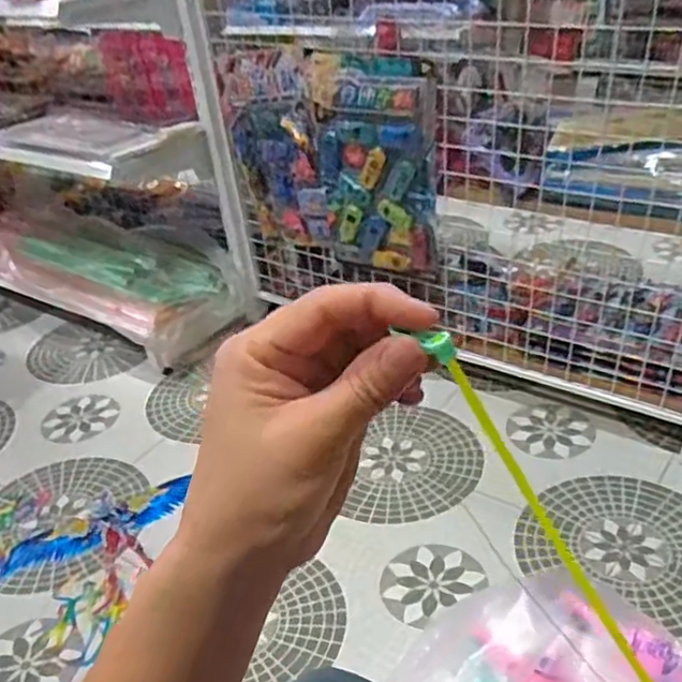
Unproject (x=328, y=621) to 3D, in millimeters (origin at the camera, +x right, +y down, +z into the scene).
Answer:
(-21, 473, 1077)

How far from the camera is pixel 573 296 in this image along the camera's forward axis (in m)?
1.424

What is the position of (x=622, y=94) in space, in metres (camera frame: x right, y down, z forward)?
(0.446, -0.374, 1.150)

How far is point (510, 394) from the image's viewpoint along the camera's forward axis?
1557mm

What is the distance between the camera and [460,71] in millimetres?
1289

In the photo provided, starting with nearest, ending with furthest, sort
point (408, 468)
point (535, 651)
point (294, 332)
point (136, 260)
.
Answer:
point (294, 332) → point (535, 651) → point (408, 468) → point (136, 260)

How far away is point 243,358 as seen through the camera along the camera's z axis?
10.73 inches

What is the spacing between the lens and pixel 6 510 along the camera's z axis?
1.369m

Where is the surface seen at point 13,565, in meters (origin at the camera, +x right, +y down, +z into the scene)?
(-0.618, 0.427, 1.244)

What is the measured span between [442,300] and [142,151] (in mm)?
741

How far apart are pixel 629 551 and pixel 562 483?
0.647 ft

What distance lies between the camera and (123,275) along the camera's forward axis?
185.3 centimetres

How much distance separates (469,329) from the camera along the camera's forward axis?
151.9 centimetres

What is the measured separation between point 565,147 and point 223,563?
1.138 m

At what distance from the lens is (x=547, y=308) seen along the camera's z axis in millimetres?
1439

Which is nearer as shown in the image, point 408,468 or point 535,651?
point 535,651

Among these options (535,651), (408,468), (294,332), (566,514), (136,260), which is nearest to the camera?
(294,332)

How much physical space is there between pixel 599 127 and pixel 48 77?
1646 mm

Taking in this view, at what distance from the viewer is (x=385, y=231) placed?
1.503 metres

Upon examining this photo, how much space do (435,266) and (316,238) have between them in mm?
316

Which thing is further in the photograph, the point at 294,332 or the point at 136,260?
the point at 136,260

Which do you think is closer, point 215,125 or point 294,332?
point 294,332

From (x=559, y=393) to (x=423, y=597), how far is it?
2.152 ft
